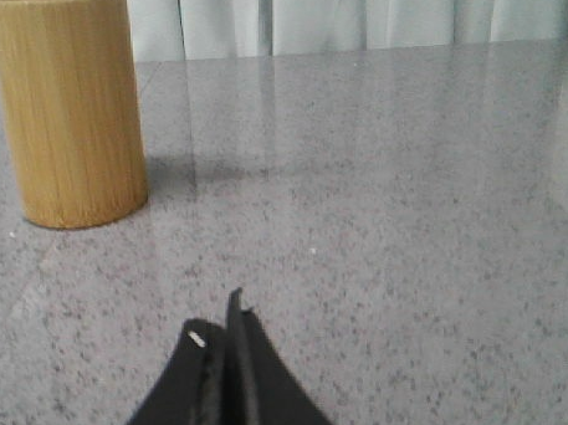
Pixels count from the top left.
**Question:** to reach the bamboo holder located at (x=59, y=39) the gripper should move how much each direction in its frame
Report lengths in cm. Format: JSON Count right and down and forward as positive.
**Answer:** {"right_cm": -8.4, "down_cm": -3.5, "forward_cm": 22.9}

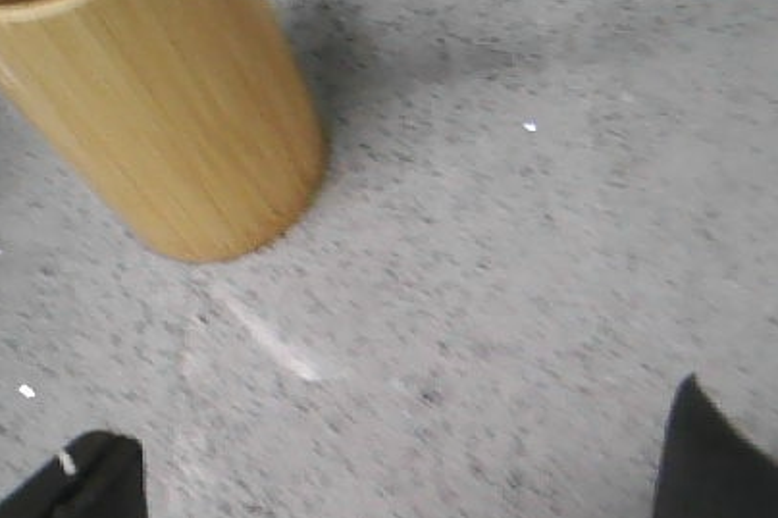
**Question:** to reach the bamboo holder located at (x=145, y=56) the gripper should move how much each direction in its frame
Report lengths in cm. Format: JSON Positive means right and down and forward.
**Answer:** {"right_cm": -6.2, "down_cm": -2.8, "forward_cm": 14.1}

